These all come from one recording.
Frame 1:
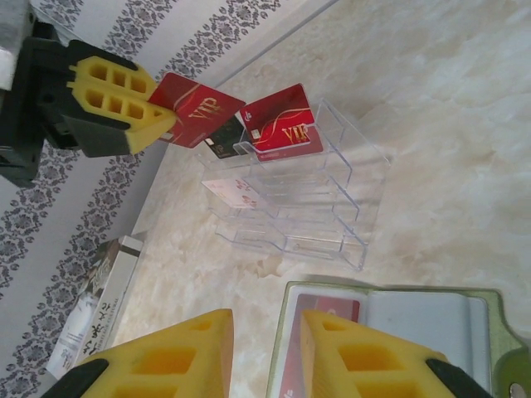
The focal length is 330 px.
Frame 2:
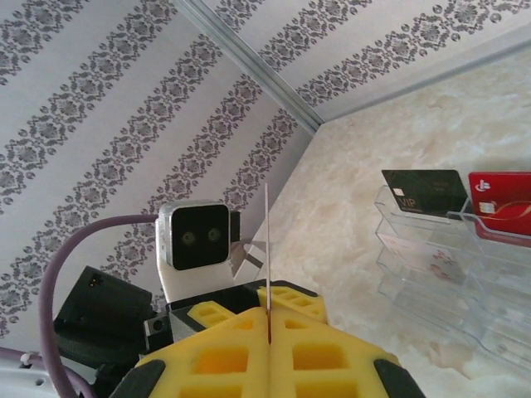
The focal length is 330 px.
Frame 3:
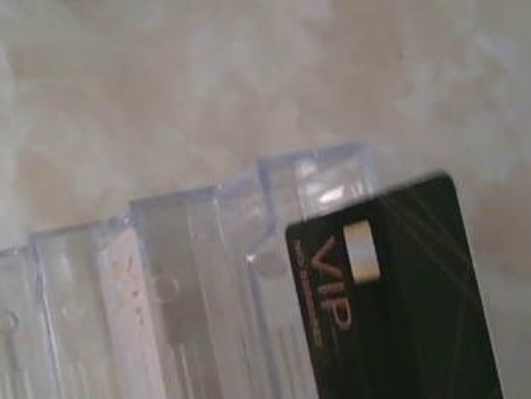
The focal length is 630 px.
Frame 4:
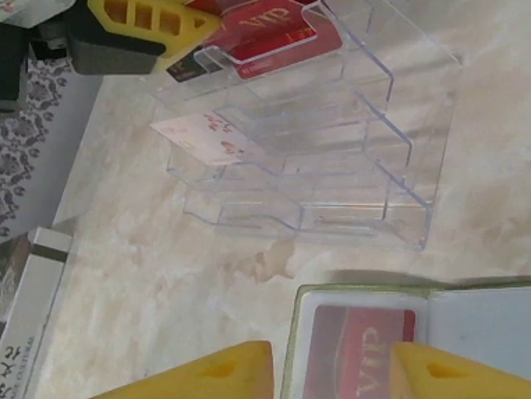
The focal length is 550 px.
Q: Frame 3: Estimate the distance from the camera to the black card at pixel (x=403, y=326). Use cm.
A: Somewhere near 11.8 centimetres.
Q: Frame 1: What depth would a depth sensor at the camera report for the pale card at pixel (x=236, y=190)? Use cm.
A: 35.9 centimetres.
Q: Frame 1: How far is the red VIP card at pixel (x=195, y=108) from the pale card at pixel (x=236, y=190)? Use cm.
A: Roughly 15.0 centimetres in a straight line.
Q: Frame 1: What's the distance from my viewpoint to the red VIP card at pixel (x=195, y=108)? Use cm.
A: Roughly 21.8 centimetres from the viewpoint.
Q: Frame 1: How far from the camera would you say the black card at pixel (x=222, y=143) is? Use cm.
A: 36.5 centimetres, roughly.
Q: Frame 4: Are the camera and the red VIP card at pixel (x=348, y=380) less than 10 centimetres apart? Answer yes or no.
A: No.
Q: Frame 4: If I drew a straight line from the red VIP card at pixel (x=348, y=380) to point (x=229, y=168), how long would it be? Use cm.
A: Estimated: 22.6 centimetres.
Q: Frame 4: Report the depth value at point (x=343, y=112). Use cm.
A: Somewhere near 34.3 centimetres.
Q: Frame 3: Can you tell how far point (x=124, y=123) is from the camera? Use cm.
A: Somewhere near 21.6 centimetres.
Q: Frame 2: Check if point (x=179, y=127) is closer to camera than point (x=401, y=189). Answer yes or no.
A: No.
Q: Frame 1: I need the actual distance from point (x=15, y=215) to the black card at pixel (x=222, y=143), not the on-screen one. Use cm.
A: 57.1 centimetres
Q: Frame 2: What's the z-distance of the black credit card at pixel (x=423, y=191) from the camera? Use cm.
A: Approximately 30.1 centimetres.
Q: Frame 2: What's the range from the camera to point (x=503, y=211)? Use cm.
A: Estimated at 23.8 centimetres.
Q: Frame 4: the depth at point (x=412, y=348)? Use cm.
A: Roughly 8.6 centimetres.
